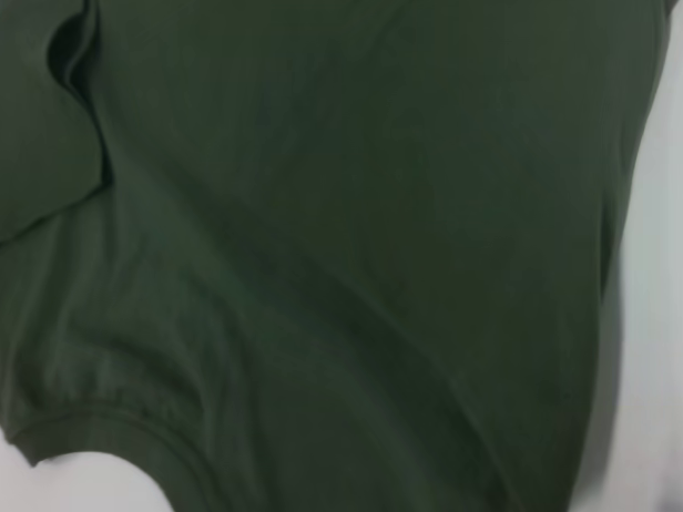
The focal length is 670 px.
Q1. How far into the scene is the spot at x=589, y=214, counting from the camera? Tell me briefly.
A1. Close to 24.6 cm.

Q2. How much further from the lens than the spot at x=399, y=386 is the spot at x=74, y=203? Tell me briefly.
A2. About 13.5 cm further away.

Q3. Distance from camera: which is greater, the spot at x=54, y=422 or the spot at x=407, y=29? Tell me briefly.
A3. Looks like the spot at x=54, y=422.

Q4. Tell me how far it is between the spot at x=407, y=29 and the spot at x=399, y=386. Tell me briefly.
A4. Estimated: 15.8 cm.

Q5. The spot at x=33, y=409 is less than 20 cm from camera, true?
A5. No.

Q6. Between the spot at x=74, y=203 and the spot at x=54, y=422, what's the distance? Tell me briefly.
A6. Just about 12.8 cm.

